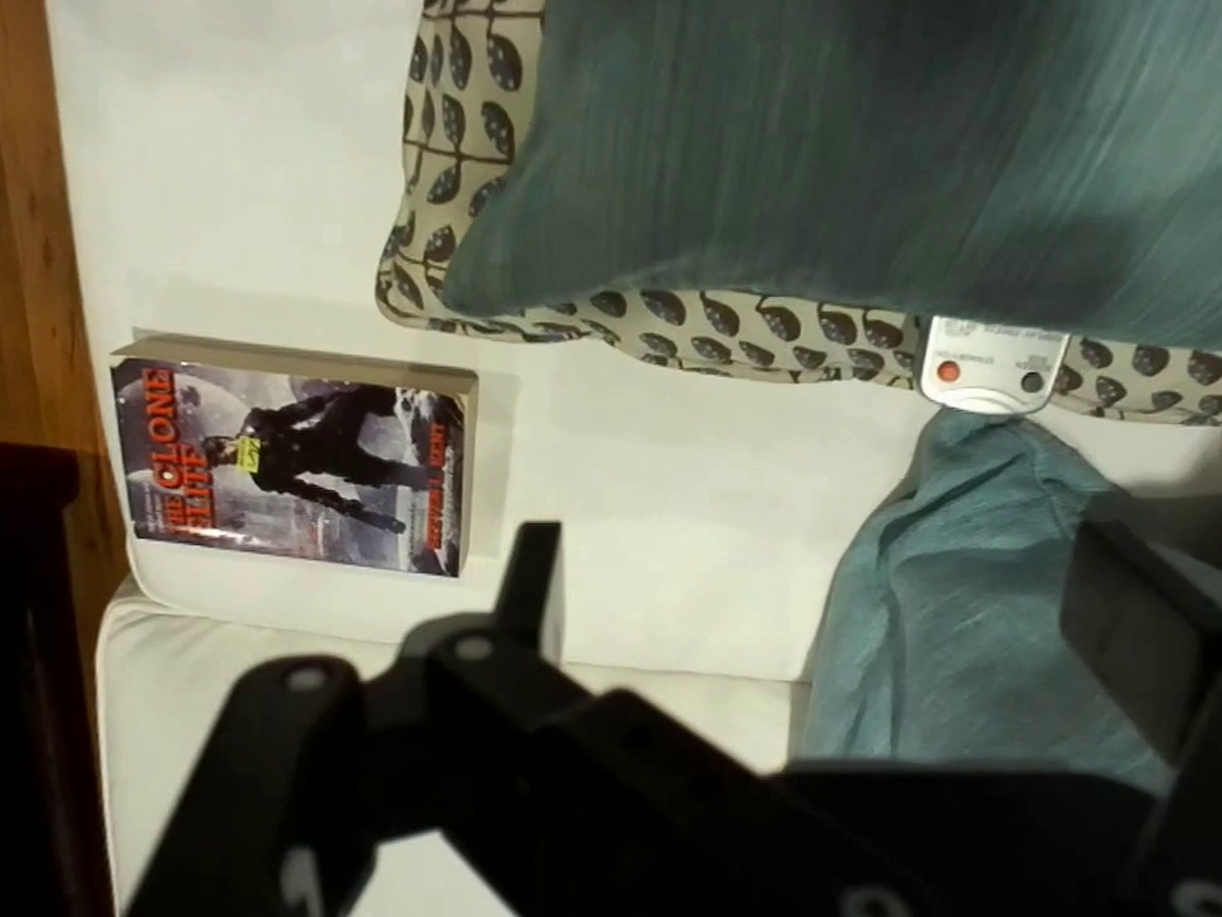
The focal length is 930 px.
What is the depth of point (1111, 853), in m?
0.085
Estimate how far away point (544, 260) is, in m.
0.230
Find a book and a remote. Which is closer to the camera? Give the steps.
Book: at (295, 460), depth: about 47.0 cm
Remote: at (994, 366), depth: about 31.4 cm
Compare the depths: 31.4 < 47.0
Closer: remote
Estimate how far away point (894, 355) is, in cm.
36.1
